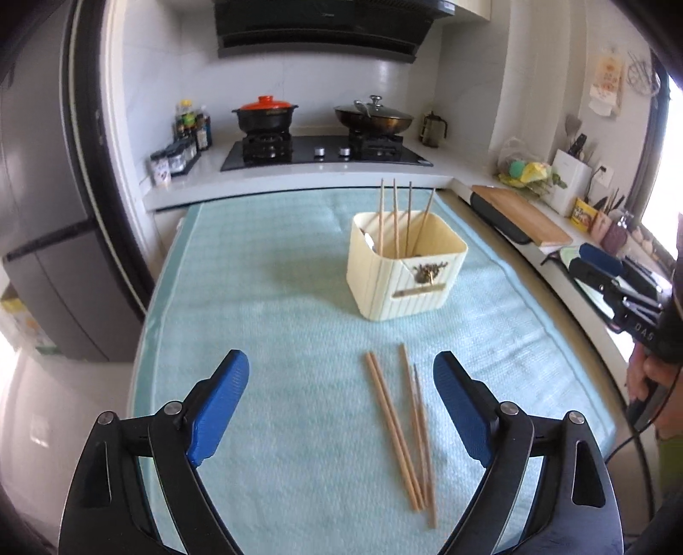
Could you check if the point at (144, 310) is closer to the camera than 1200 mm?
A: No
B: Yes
B: Yes
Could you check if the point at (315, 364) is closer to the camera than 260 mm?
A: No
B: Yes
A: No
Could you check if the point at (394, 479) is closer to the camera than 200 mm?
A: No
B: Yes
A: No
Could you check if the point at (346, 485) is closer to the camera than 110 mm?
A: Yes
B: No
B: No
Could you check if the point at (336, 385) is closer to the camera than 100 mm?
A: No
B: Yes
A: No
